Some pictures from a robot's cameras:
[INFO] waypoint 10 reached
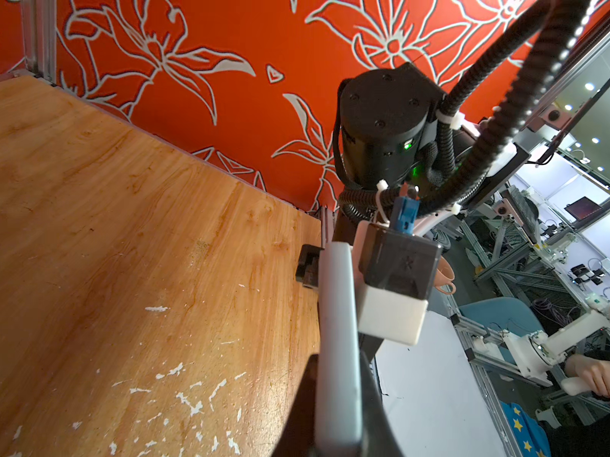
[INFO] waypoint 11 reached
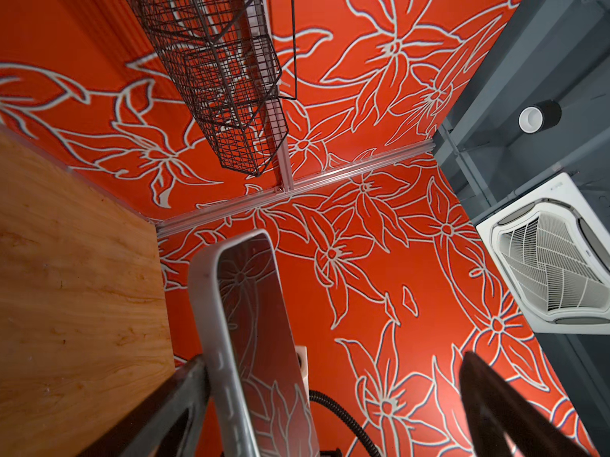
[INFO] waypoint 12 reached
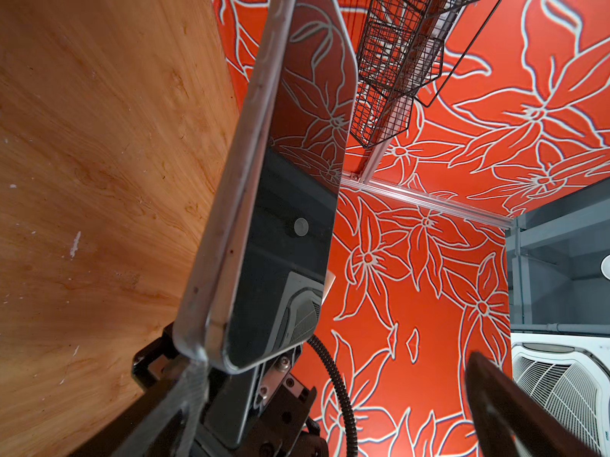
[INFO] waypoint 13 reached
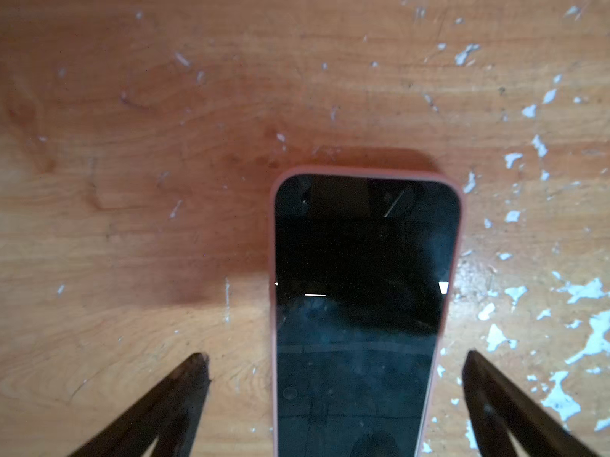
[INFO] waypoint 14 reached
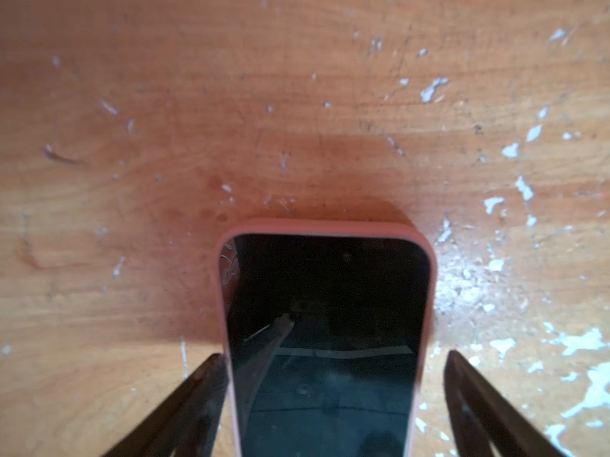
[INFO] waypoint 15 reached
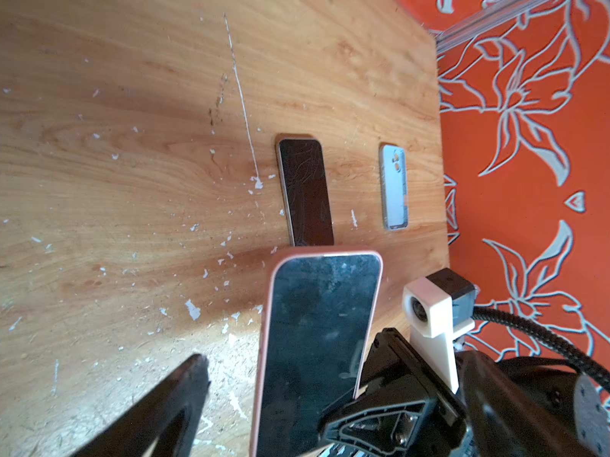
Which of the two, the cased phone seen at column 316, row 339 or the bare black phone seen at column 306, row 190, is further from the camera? the bare black phone
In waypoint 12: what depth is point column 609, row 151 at 489 mm
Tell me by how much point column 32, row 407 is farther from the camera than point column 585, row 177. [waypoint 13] 58 mm
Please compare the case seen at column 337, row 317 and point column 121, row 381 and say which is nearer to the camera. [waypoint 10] the case seen at column 337, row 317
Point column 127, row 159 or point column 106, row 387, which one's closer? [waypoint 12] point column 127, row 159
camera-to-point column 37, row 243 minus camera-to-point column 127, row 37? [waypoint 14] 25 mm
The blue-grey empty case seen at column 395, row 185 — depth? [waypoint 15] 483 mm
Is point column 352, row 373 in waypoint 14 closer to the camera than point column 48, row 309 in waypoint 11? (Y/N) Y
